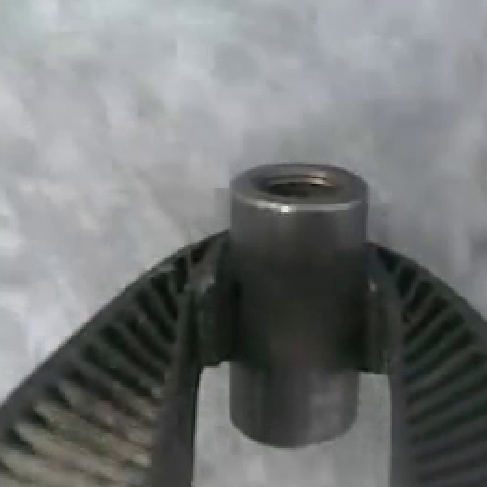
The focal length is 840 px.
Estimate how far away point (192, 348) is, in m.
0.105
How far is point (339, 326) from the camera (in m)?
0.114
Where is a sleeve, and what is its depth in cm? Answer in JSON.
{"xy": [298, 315], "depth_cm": 11.2}
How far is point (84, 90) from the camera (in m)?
0.123
